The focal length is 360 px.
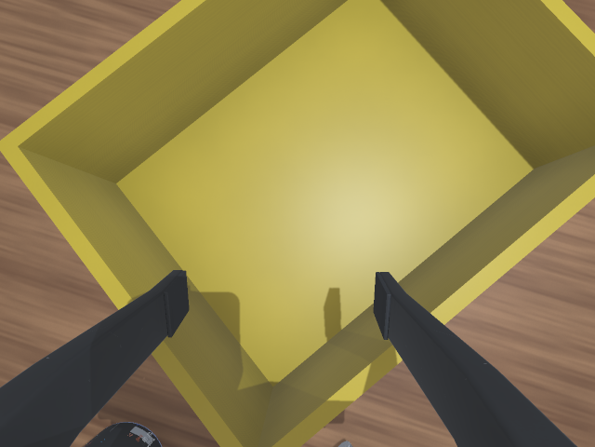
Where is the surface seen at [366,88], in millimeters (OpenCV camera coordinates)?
(50, -97, 255)

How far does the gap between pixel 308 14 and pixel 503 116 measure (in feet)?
0.49

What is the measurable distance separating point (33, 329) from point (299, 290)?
0.615ft

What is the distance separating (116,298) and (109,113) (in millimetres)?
99

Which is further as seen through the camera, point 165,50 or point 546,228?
point 165,50

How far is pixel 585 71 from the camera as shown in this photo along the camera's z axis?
0.565 ft

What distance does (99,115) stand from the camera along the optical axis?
18.6 centimetres

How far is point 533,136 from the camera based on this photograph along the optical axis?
0.23m

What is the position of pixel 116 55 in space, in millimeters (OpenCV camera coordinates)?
(-86, -80, 170)

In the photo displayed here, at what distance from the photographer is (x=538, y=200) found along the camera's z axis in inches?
7.17

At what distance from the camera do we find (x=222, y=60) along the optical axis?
0.718 ft

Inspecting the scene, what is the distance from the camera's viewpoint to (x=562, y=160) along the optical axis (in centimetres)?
21.4

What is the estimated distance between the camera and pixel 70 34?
0.27 m

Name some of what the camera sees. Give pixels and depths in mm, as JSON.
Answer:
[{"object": "bin", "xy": [314, 181], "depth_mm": 250}]

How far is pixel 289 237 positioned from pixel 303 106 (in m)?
0.09

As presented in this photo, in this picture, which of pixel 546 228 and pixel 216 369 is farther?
pixel 216 369

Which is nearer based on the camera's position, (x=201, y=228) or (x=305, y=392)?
(x=305, y=392)

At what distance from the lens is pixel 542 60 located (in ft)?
0.61
